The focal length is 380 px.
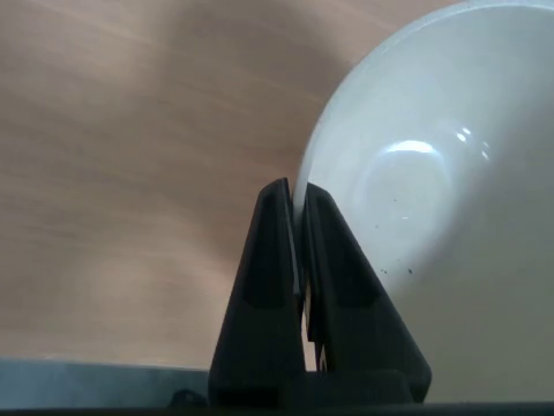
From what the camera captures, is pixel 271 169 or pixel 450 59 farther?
pixel 271 169

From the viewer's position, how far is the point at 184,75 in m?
0.170

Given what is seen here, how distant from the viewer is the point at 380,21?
0.781ft

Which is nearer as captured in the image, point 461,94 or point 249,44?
point 461,94

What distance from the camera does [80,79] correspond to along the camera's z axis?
0.493 feet

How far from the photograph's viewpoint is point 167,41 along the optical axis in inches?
6.77

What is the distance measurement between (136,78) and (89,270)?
8.4 centimetres

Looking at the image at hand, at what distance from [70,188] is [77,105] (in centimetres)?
3.5

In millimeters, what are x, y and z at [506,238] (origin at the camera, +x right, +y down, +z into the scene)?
(97, 13, 160)

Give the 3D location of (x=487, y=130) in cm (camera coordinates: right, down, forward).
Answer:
(8.7, -3.2, 15.7)

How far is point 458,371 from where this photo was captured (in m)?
0.143

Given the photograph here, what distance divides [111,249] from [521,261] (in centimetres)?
16.6

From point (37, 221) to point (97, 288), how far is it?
35 mm

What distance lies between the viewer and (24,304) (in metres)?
0.140

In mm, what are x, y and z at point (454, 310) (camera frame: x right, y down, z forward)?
(74, 43, 158)

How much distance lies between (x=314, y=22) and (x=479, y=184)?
0.413 ft

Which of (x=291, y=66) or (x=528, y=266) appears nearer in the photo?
(x=528, y=266)

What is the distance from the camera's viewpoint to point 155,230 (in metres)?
0.151

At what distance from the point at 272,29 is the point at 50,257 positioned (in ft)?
0.503

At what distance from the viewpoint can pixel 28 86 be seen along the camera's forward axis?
14.1 centimetres

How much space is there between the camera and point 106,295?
0.150 m
